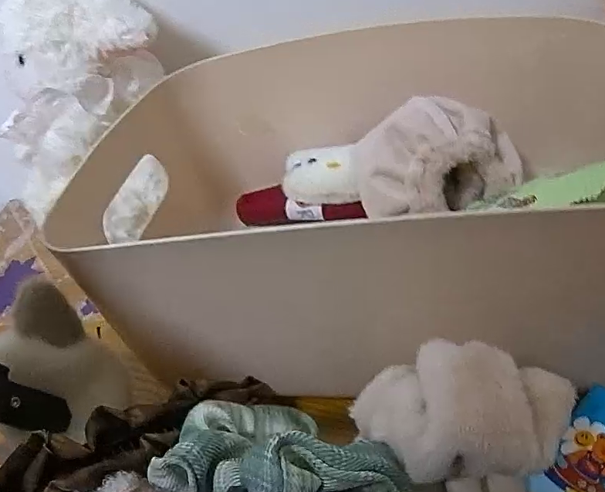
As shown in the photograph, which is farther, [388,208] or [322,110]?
[322,110]

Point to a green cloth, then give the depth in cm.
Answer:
(274, 468), 11.3 cm

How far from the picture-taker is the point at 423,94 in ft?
1.160

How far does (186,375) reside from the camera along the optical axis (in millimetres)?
277

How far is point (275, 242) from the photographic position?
195 mm

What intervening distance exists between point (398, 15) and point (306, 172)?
146 millimetres

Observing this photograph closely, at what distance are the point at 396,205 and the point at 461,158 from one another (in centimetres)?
4.3

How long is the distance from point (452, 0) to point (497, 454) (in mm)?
332

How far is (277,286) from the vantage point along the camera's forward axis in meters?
0.212

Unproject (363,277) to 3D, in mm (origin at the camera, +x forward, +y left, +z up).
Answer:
(201, -21, -11)

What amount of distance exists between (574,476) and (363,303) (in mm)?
106

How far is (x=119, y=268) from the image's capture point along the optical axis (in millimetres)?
223

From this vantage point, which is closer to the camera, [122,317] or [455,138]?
[122,317]

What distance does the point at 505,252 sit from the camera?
181mm

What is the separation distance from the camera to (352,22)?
0.408 meters

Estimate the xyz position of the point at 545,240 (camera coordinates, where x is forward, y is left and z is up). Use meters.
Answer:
(0.175, -0.077, 0.004)

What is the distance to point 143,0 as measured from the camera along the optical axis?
16.81 inches

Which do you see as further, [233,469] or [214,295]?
[214,295]
